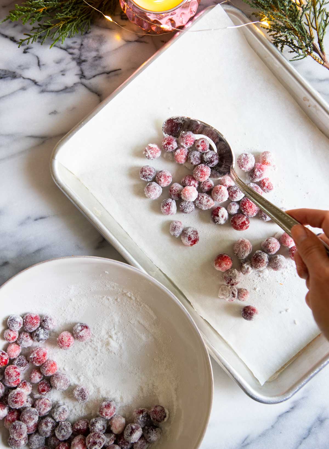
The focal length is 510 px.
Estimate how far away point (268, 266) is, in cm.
51.5
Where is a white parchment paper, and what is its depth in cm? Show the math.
Pixel: (247, 127)
Edge pixels: (169, 49), (271, 375)
Size in pixels = sqrt((271 - 169)^2 + (375 - 49)^2) = 342 px
Actual size: about 35.0 cm
Distance from the camera = focal length * actual size / size in pixels = 510 * 35.0 / 342 = 52.2 cm
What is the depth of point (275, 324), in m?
0.52
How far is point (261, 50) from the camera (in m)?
0.52
